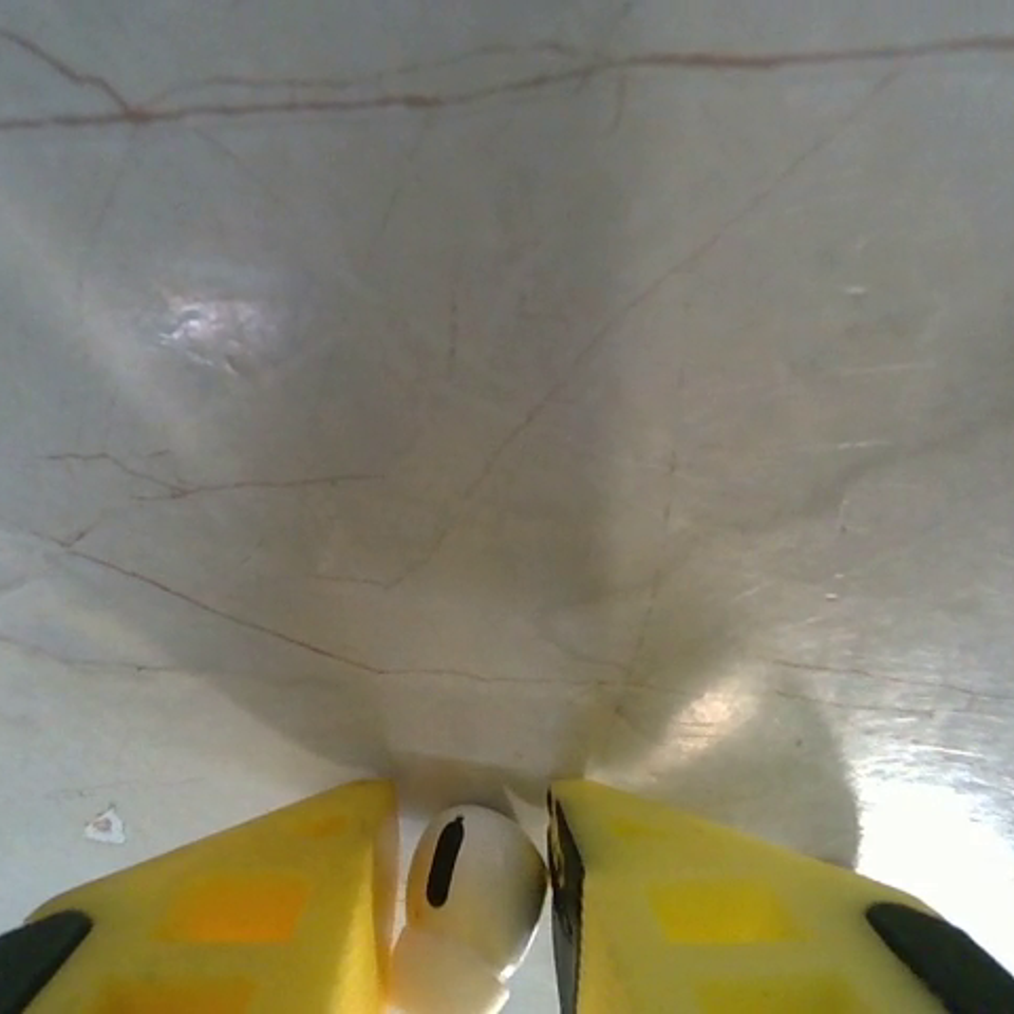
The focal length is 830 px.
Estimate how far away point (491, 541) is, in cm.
6.7
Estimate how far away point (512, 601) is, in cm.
7.1
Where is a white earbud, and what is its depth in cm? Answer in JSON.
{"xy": [478, 875], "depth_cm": 8.7}
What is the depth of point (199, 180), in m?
0.050
